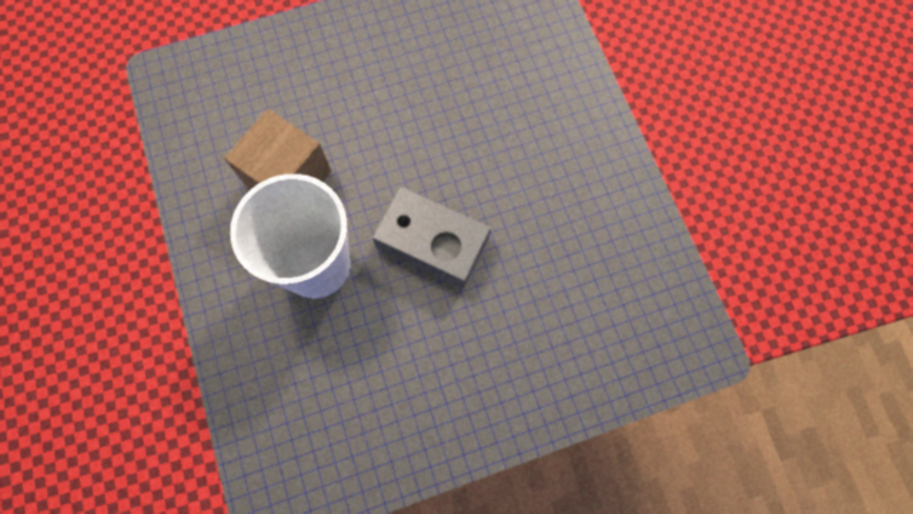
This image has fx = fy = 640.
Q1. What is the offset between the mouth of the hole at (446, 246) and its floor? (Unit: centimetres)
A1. 1.0

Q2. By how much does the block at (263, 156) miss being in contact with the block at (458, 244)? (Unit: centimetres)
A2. 6.5

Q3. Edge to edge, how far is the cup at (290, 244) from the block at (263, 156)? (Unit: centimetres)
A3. 1.3

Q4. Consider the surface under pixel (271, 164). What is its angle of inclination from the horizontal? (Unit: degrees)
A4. 0

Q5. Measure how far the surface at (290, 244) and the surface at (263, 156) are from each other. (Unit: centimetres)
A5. 7.3

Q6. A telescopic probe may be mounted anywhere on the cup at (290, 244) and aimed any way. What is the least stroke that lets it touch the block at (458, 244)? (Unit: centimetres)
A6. 1.9

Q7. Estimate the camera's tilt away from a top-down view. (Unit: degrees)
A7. 17

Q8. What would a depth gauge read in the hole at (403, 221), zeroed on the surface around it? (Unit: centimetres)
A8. 1.8

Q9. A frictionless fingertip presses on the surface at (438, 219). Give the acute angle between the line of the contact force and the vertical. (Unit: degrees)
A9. 0

